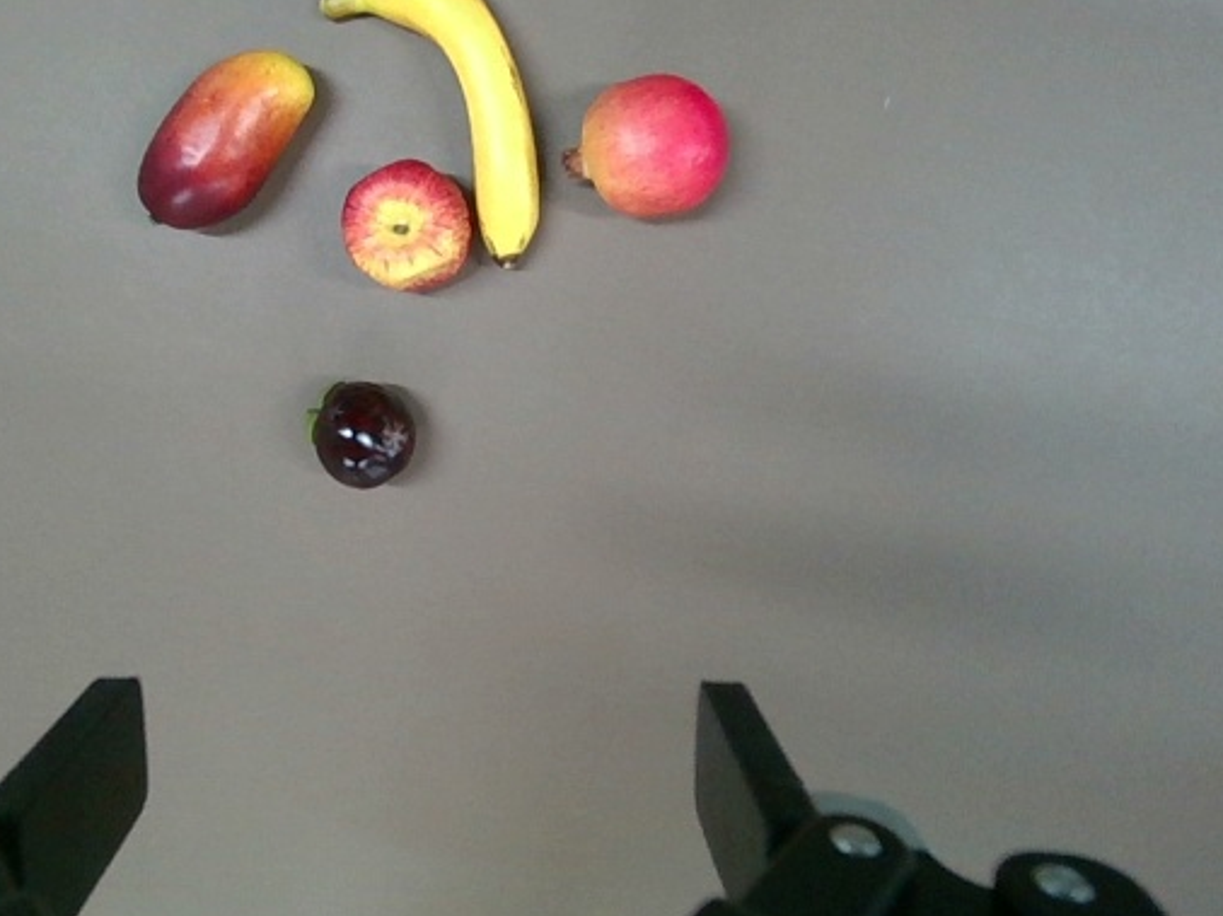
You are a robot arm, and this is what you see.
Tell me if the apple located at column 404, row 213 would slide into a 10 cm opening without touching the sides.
yes
